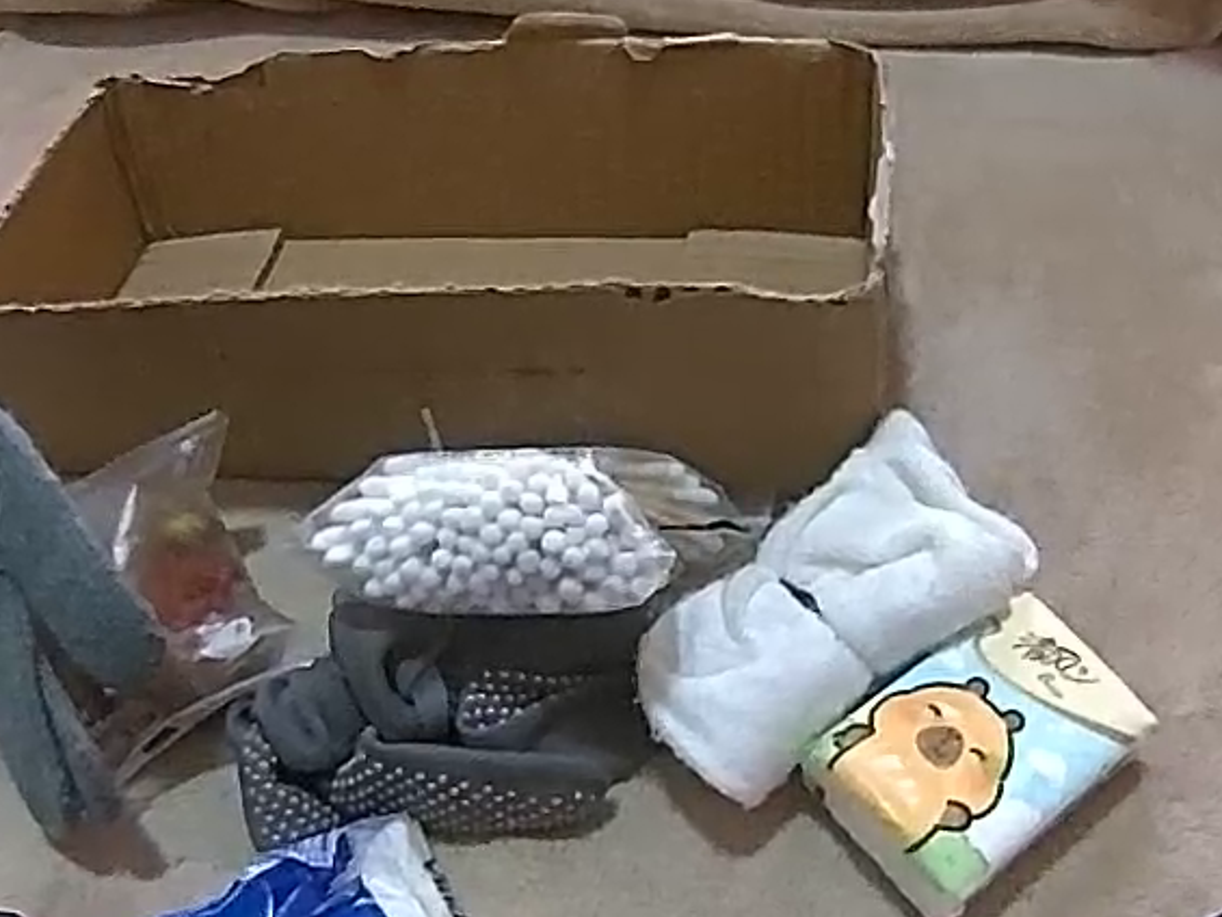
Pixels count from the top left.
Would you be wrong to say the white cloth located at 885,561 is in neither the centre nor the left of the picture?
no
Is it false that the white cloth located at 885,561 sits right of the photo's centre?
no
